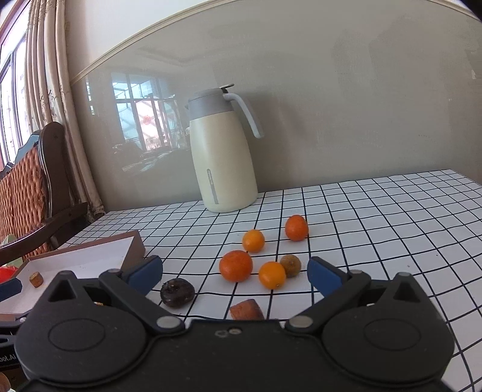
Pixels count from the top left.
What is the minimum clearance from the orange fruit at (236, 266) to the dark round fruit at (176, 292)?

roughly 1.5 inches

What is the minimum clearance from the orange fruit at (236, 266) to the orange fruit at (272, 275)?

roughly 0.7 inches

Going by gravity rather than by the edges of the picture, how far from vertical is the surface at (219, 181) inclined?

roughly 4°

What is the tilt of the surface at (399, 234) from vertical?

roughly 90°

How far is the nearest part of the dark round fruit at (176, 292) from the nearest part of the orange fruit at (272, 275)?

roughly 3.1 inches

